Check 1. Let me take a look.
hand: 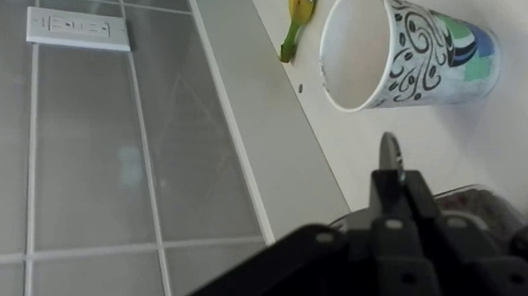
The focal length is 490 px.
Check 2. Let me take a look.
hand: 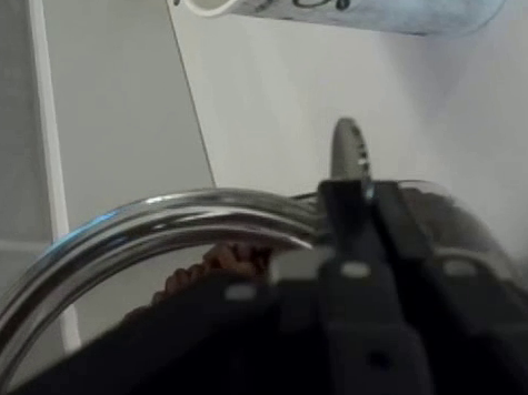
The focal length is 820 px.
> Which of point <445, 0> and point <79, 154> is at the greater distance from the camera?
point <79, 154>
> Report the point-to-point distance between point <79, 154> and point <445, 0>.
24.6 cm
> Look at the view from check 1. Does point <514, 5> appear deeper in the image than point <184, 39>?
nope
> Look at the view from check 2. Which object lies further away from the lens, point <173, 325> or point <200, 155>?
point <200, 155>
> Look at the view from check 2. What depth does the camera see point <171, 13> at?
59.1 cm
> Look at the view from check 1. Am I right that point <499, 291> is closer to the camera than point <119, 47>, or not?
yep
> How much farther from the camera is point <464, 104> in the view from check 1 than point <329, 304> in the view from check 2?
26.6 cm
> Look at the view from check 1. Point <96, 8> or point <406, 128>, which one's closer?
point <406, 128>
